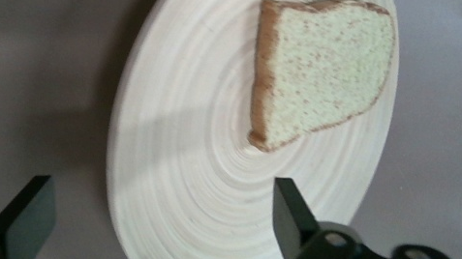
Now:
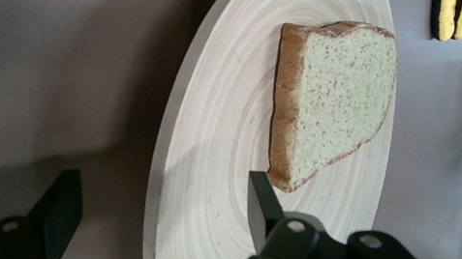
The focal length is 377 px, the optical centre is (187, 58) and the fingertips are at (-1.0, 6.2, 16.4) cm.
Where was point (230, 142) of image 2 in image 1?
[205, 103]
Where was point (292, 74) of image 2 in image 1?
[268, 45]
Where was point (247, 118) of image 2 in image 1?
[225, 82]
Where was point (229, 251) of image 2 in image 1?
[203, 195]
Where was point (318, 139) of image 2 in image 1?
[299, 107]
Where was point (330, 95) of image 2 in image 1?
[312, 66]
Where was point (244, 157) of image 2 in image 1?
[223, 117]
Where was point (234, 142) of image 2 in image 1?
[211, 103]
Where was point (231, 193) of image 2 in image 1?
[207, 148]
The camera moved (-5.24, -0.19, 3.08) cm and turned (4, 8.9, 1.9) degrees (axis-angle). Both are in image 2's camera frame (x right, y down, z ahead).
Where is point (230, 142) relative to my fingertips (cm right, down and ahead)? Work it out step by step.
Same point in image 1: (205, 103)
Lens distortion: small
Without the rotation = (205, 103) rotated by (-4, -8.9, -1.9) degrees = (148, 131)
Shift in x = 148 - 230 = -82 px
Pixels from centre = 148 - 187 = -39 px
Depth = (focal length · move right - pixels from centre · move ahead) / shift = (377 · (-5.24) - (-39) · 3.08) / (-82) = (-1975.48 - (-120.12)) / (-82) = -1855.36 / (-82) = 22.6 cm
Right of the camera = (x - centre x) · depth / focal length = (230 - 187) · 22.6 / 377 = 2.6 cm
Down from the camera = (y - centre y) · depth / focal length = (142 - 58) · 22.6 / 377 = 5.0 cm
From the fingertips = (right, down, depth) - fingertips = (2.6, 5.0, 22.6) - (-1.0, 6.2, 16.4) = (3.6, -1.2, 6.2) cm
If I closed now, would that point be between the fingertips? no
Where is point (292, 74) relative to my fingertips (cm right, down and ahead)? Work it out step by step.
Same point in image 1: (268, 45)
Lens distortion: small
Without the rotation = (268, 45) rotated by (-4, -8.9, -1.9) degrees = (208, 70)
Shift in x = 208 - 292 = -84 px
Pixels from centre = 208 - 187 = 21 px
Depth = (focal length · move right - pixels from centre · move ahead) / shift = (377 · (-5.24) - 21 · 3.08) / (-84) = (-1975.48 - 64.68) / (-84) = -2040.16 / (-84) = 24.3 cm
Right of the camera = (x - centre x) · depth / focal length = (292 - 187) · 24.3 / 377 = 6.8 cm
Down from the camera = (y - centre y) · depth / focal length = (74 - 58) · 24.3 / 377 = 1.0 cm
From the fingertips = (right, down, depth) - fingertips = (6.8, 1.0, 24.3) - (-1.0, 6.2, 16.4) = (7.8, -5.2, 7.9) cm
If I closed now, would that point be between the fingertips? no
